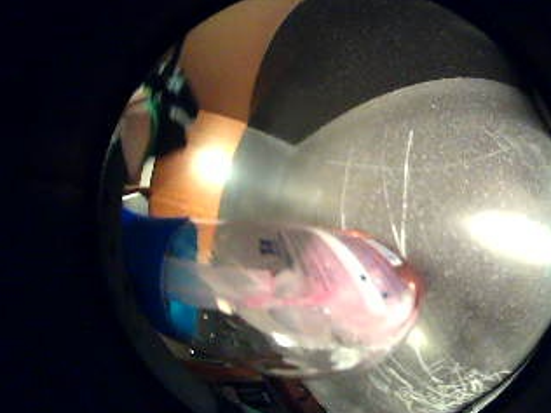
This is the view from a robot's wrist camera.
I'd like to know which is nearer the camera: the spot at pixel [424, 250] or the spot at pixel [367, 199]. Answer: the spot at pixel [424, 250]
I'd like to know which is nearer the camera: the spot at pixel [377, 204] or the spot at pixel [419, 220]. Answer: the spot at pixel [419, 220]
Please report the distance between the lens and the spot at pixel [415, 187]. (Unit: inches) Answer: approx. 3.9 in
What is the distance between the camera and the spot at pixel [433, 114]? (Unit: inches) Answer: approx. 2.8 in
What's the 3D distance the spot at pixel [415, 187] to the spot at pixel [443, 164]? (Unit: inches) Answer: approx. 1.7 in
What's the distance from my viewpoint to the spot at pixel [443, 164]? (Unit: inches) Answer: approx. 2.6 in
